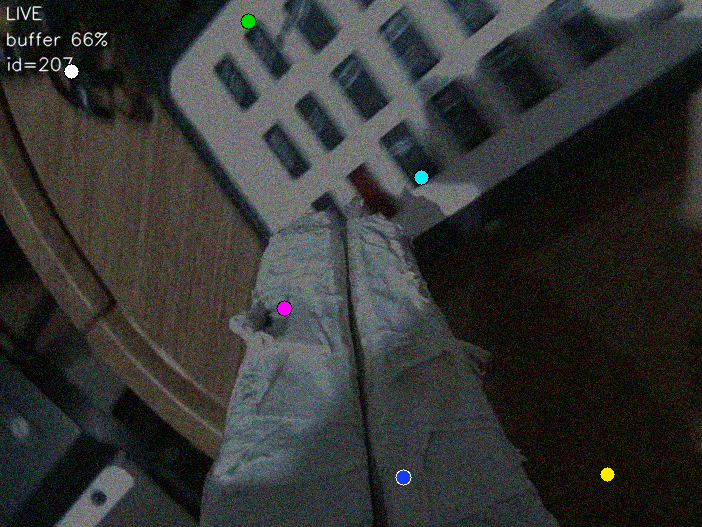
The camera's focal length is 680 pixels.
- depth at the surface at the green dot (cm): 17.0
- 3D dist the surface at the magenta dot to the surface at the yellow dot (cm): 15.3
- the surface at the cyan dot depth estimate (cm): 16.7
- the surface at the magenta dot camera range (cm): 9.9
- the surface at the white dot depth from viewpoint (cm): 19.2
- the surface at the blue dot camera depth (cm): 7.8
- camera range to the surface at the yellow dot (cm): 21.2
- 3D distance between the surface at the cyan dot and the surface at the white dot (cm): 10.8
